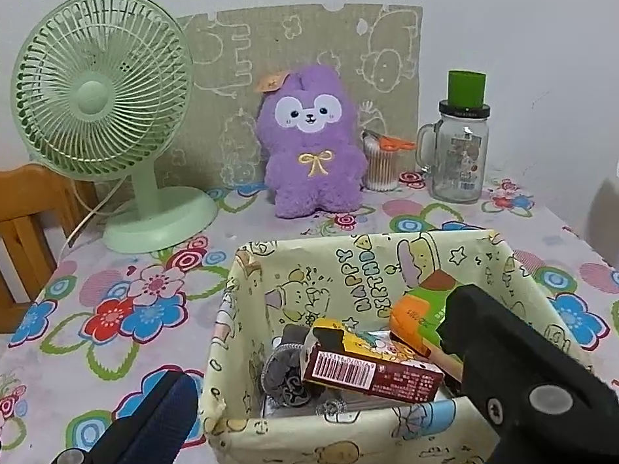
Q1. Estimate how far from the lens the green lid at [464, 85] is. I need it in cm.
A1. about 49cm

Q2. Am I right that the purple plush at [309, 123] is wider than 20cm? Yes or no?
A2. no

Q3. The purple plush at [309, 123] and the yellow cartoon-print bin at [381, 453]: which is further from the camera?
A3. the purple plush

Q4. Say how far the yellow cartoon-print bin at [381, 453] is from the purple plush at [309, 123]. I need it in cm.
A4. about 44cm

